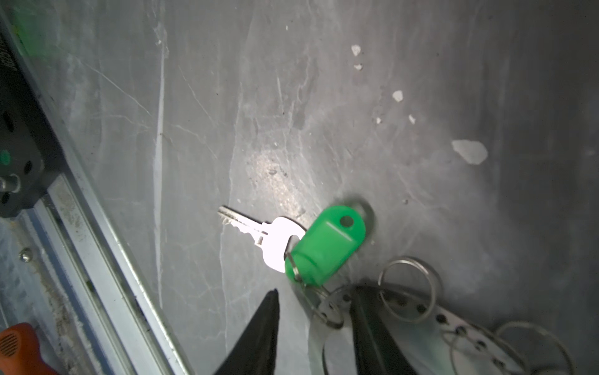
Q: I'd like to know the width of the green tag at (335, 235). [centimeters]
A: Looks like 2.1 centimeters.
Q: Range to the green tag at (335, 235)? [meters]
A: Maybe 0.091 meters.
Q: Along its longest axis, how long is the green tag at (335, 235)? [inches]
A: I'd put the green tag at (335, 235) at 1.5 inches.
